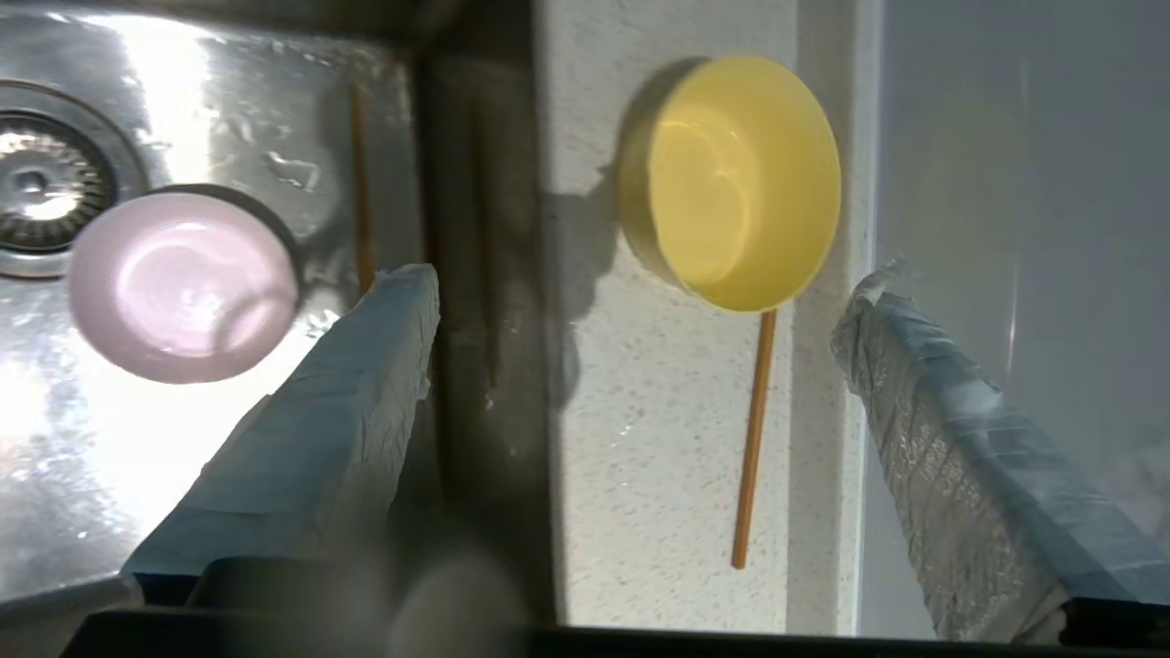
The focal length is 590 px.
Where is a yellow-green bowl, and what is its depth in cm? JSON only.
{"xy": [741, 182], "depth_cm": 33.0}
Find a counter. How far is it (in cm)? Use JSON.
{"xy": [641, 475], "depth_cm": 32.7}
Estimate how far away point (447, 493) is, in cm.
48.3
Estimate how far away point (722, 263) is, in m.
0.329
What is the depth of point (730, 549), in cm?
36.1
